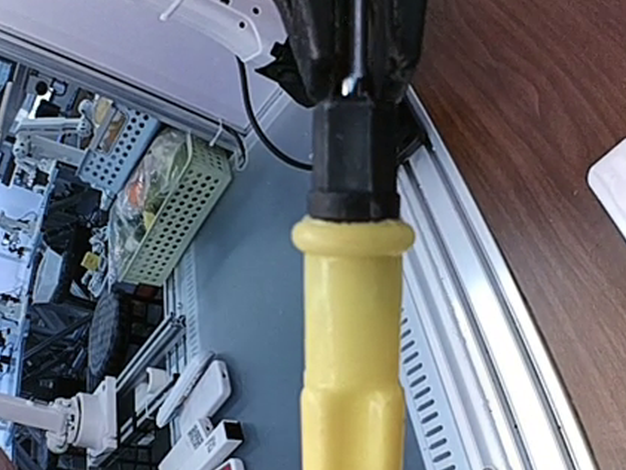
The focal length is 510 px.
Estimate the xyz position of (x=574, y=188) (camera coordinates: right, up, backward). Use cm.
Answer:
(18.9, 3.5, -33.1)

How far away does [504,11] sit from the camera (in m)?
0.435

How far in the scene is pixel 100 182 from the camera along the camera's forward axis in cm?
81.3

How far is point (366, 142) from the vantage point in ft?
0.233

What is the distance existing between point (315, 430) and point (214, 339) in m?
0.634

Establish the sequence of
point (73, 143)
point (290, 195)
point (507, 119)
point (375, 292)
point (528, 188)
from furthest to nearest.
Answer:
point (73, 143) > point (290, 195) > point (507, 119) > point (528, 188) > point (375, 292)

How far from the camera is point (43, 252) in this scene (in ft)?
10.349

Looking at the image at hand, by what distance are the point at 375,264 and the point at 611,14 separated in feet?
1.312

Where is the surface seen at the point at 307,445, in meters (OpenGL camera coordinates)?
(-0.001, -0.033, -0.076)

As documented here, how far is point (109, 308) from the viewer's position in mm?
1605

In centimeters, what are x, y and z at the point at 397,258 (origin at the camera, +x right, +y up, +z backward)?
(1.2, -0.3, -7.2)

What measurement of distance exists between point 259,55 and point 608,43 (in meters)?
0.298

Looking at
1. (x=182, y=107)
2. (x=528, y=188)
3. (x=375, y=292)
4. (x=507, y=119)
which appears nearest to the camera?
(x=375, y=292)

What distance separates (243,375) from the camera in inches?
23.63

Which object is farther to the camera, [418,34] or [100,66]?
[100,66]

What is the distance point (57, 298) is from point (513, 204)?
2936 mm

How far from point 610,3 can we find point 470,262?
25.3 centimetres

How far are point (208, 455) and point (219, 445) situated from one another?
29 mm

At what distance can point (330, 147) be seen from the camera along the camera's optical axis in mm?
72

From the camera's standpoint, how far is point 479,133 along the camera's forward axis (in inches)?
16.53

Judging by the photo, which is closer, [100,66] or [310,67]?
[310,67]

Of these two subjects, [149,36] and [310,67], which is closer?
[310,67]

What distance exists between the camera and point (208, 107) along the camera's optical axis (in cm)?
76.0
